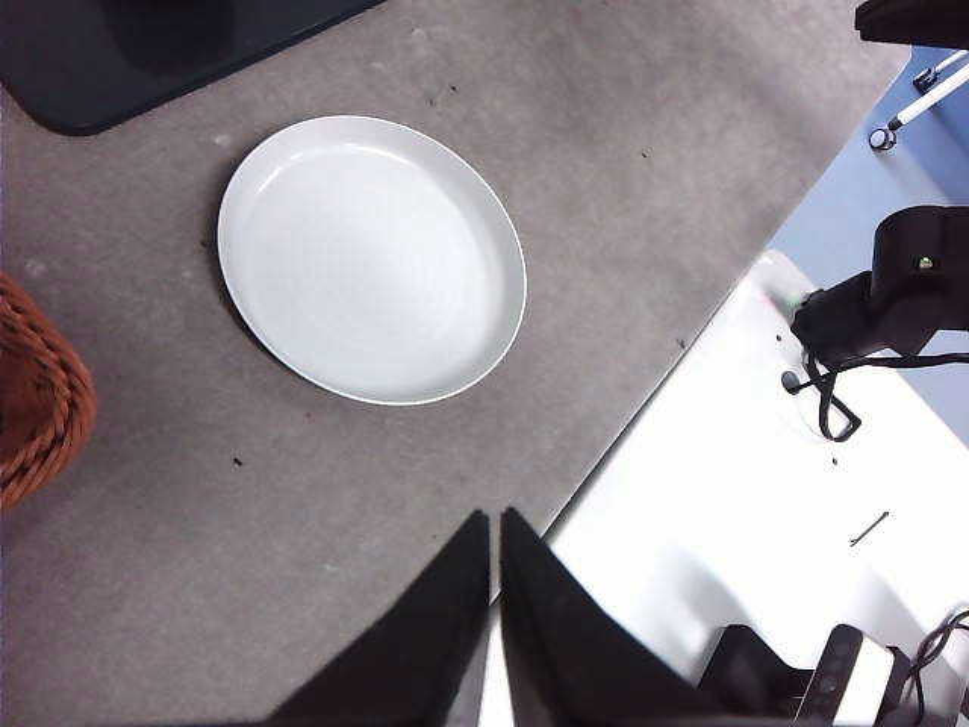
the plate - width = 18.8 cm
more distant of the wicker basket / the plate = the plate
